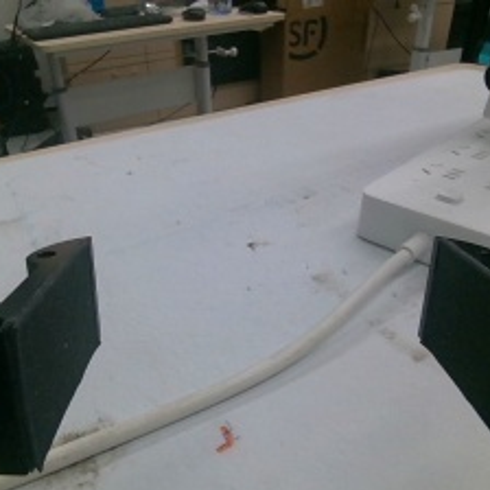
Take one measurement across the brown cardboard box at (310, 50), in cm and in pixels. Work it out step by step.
True size ~ 56.5 cm
Opposite edges: (263, 50), (364, 50)
Size in pixels = 364 - 263 = 101 px
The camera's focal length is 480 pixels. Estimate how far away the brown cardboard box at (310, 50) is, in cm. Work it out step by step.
Distance from the camera = focal length * true size / size in pixels = 480 * 56.5 / 101 = 268.5 cm
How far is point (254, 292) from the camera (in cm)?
25.4
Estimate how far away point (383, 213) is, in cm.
27.0
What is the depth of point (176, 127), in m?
0.49
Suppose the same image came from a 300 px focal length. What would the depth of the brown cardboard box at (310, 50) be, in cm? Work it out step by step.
Distance from the camera = focal length * true size / size in pixels = 300 * 56.5 / 101 = 167.8 cm
